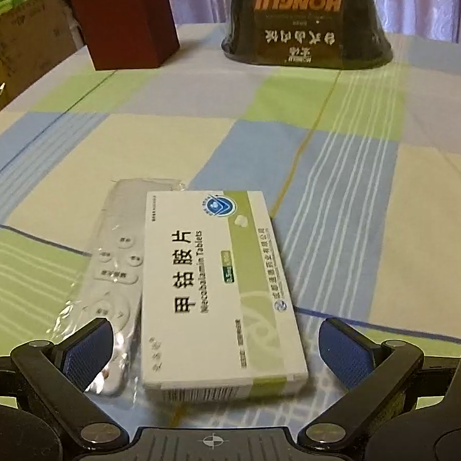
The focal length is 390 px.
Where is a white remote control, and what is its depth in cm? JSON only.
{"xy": [112, 282], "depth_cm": 21.5}
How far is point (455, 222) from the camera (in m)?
0.218
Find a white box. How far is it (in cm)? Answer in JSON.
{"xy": [220, 332], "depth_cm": 16.6}
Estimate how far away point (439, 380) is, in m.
0.077
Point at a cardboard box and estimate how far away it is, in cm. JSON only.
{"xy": [120, 1], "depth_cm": 39.1}
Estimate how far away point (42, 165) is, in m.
0.344
